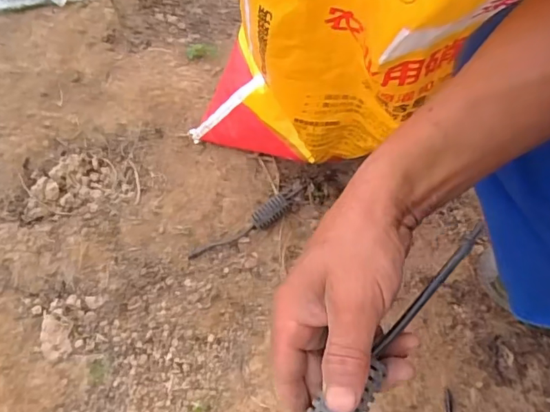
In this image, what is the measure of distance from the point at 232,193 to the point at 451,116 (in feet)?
1.667

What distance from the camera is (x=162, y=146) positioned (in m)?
0.821

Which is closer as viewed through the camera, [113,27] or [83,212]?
[83,212]

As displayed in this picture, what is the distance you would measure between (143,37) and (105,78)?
11.3 cm

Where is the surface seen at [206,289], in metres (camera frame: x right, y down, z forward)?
(-0.098, 0.118, 0.715)

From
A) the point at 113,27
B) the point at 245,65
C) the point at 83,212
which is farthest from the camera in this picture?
the point at 113,27

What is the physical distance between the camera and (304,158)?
0.699 metres

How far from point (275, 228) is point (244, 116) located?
16.9 centimetres

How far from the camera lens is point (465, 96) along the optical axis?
29.5cm

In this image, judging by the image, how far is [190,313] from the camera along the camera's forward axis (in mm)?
707

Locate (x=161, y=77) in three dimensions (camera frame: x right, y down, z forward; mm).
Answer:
(-198, -224, 875)

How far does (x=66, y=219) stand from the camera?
31.32 inches

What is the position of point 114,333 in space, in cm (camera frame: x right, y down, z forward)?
(-22.7, 18.1, 70.9)

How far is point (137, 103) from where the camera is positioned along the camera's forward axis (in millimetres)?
854

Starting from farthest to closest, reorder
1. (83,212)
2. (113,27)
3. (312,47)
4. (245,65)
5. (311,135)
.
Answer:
1. (113,27)
2. (83,212)
3. (245,65)
4. (311,135)
5. (312,47)

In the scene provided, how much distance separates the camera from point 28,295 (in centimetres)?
74.2

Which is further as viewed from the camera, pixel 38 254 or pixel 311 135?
pixel 38 254

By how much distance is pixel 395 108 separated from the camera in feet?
1.673

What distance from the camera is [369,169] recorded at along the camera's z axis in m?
0.294

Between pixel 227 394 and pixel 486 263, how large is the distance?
0.376 meters

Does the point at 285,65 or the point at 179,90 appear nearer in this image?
the point at 285,65

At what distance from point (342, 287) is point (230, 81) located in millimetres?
518

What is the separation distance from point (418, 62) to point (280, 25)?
13.2 cm
